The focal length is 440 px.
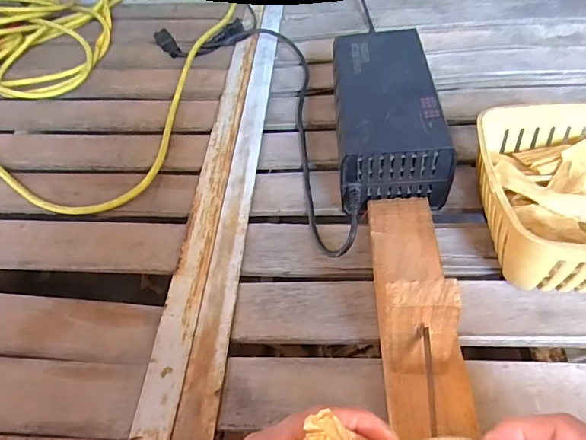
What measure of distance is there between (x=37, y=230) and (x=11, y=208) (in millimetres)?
62

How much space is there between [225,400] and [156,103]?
0.417 meters

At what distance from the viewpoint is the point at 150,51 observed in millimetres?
697

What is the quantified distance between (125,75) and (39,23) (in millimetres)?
178

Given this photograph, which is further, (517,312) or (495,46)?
(495,46)

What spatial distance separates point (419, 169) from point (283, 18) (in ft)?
1.490

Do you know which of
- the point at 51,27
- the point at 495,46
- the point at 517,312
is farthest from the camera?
the point at 51,27

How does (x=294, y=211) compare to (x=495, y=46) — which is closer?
(x=294, y=211)

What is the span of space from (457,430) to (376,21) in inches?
23.71

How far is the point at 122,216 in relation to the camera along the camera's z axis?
49.1 centimetres

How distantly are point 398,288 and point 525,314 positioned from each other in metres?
0.170

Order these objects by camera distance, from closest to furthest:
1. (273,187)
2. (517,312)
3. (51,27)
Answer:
1. (517,312)
2. (273,187)
3. (51,27)

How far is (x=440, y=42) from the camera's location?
0.641 meters

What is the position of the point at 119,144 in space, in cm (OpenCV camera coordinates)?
(-22.4, -9.8, 56.8)

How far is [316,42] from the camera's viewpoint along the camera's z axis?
0.674 m

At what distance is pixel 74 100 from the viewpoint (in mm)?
623

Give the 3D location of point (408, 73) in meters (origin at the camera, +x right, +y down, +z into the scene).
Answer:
(0.123, -0.156, 0.466)

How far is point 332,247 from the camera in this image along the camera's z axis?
42.8cm

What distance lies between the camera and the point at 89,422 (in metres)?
0.357

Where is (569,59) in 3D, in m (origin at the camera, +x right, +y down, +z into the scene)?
(0.366, -0.212, 0.580)

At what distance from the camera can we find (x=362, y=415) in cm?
24.7

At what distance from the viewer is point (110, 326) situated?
1.360 feet
